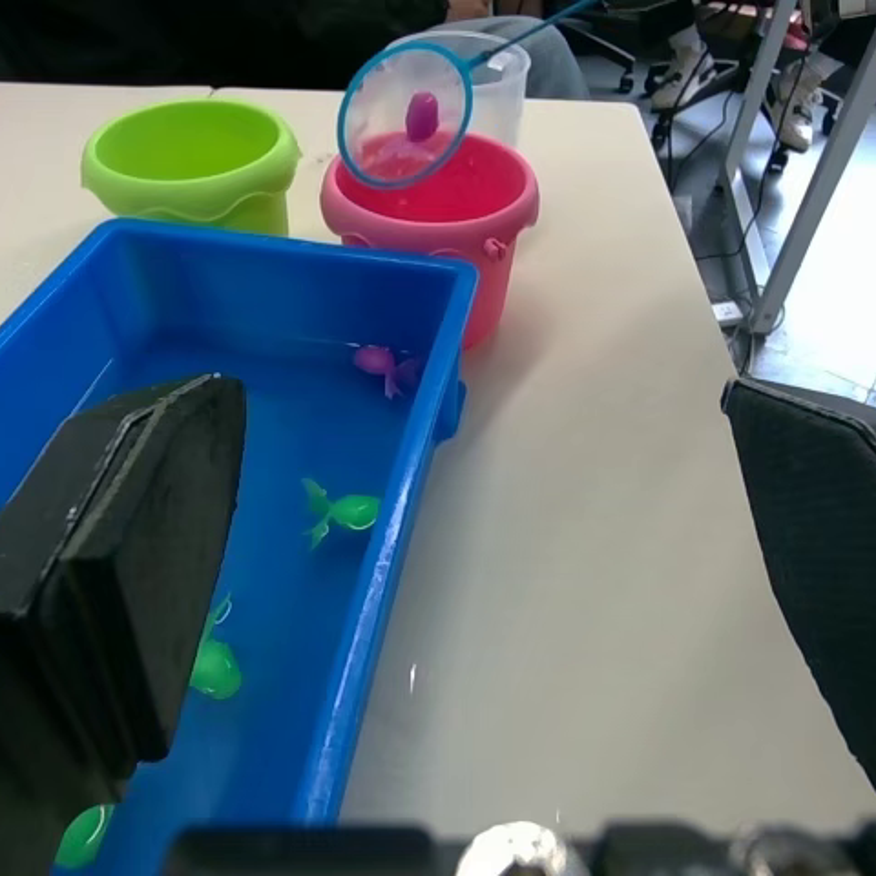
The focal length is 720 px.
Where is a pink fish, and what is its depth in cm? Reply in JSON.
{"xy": [376, 360], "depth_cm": 37.2}
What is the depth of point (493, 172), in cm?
40.2
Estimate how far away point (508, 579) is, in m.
0.313
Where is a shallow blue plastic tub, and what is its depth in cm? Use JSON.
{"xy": [154, 302], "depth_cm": 38.6}
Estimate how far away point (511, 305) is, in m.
0.454
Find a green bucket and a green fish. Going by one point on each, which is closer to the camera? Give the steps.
Green bucket: at (148, 150), depth ≈ 43.0 cm
Green fish: at (356, 511), depth ≈ 31.7 cm
Comparison: 31.7 < 43.0
Closer: green fish
